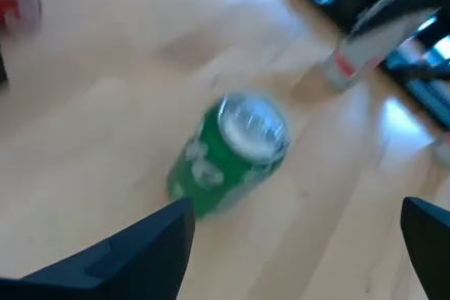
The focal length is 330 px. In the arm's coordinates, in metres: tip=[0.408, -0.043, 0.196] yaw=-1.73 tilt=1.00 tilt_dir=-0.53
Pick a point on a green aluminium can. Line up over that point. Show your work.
Green aluminium can: at (232, 155)
Going straight down, the gripper lands at: (151, 296)
Error right in the picture ≈ 0.010 m
Error up in the picture ≈ 0.068 m
Picture right, in the arm's axes = (cos(yaw), sin(yaw)) = (cos(-1.73), sin(-1.73)) = (-0.159, -0.987)
Picture up, in the arm's axes = (-sin(yaw), cos(yaw)) = (0.987, -0.159)
Move = error right × picture right + error up × picture up = 0.010 × (-0.159, -0.987) + 0.068 × (0.987, -0.159) = (0.066, -0.021) m
New position = tip + move = (0.408, -0.043) + (0.066, -0.021) = (0.474, -0.064) m
Distance to move = √(0.066² + (-0.021)²) = 0.069 m
Lined up before the move (within 0.02 m)? 0.069 ≥ 0.02, so no
